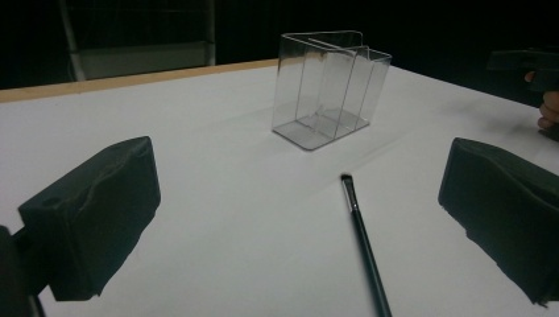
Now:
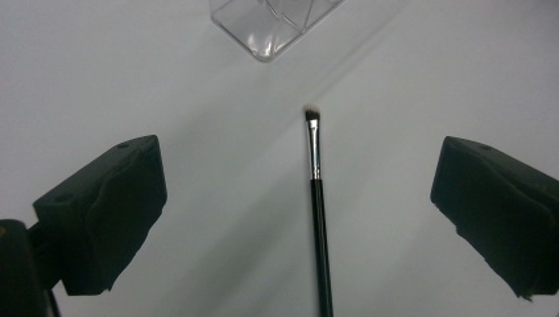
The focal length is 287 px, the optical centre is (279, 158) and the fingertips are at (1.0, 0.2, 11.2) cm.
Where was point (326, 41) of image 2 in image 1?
[351, 146]
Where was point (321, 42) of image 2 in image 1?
[347, 146]
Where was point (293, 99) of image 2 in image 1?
[330, 171]
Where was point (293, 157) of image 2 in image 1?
[332, 203]
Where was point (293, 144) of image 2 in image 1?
[331, 196]
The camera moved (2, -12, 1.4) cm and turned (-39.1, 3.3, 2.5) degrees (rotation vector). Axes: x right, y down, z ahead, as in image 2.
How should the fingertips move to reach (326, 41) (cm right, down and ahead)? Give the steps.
In image 1: (351, 146)
Lens distortion: small
With the camera's turn undone = (351, 146) rotated by (39.1, -3.3, -2.5) degrees = (348, -98)
Parallax in y = -98 − 41 = -139 px
Pixels from centre = -98 − 158 = -256 px
Depth = (focal length × move down − pixels from centre × move ahead) / parallax = (287 × (-12) − (-256) × 1.4) / (-139) = (-3444 − (-358.4)) / (-139) = -3085.6 / (-139) = 22.2 cm
Right of the camera = (x − centre x) × depth / focal length = (326 − 279) × 22.2 / 287 = 3.6 cm
Down from the camera = (y − centre y) × depth / focal length = (41 − 158) × 22.2 / 287 = -9.1 cm
Offset = (right, down, depth) − fingertips = (3.6, -9.1, 22.2) − (1.0, 0.2, 11.2) = (2.6, -9.3, 11.0) cm
If I closed now, would that point be between the fingertips? no
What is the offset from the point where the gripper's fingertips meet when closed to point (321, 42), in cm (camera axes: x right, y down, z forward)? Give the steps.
In image 1: (347, 146)
Lens distortion: small
With the camera's turn undone = (347, 146) rotated by (39.1, -3.3, -2.5) degrees = (343, -98)
Parallax in y = -98 − 42 = -140 px
Pixels from centre = -98 − 158 = -256 px
Depth = (focal length × move down − pixels from centre × move ahead) / parallax = (287 × (-12) − (-256) × 1.4) / (-140) = (-3444 − (-358.4)) / (-140) = -3085.6 / (-140) = 22.0 cm
Right of the camera = (x − centre x) × depth / focal length = (321 − 279) × 22.0 / 287 = 3.2 cm
Down from the camera = (y − centre y) × depth / focal length = (42 − 158) × 22.0 / 287 = -8.9 cm
Offset = (right, down, depth) − fingertips = (3.2, -8.9, 22.0) − (1.0, 0.2, 11.2) = (2.2, -9.1, 10.8) cm
If I closed now, would that point be between the fingertips? no
